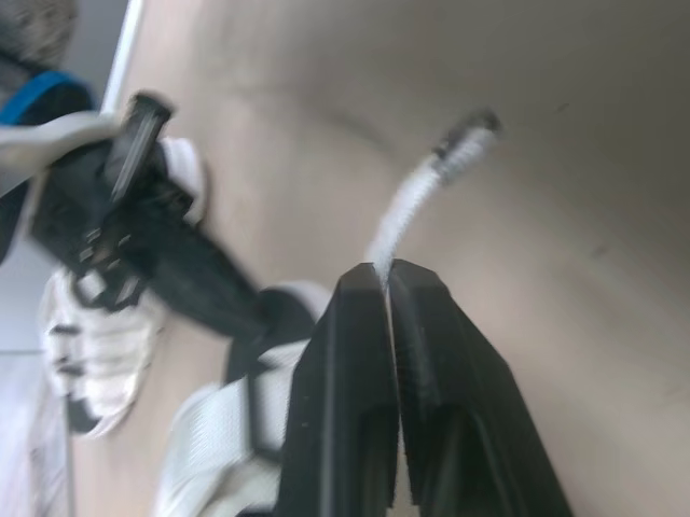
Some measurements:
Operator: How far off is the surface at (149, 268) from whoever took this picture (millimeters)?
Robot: 170
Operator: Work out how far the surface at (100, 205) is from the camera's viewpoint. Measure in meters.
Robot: 0.161
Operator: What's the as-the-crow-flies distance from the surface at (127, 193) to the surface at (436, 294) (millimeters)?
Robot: 138
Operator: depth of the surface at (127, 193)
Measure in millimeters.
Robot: 164
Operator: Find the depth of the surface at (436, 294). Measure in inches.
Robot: 3.0
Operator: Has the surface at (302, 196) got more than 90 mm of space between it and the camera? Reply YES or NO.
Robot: YES
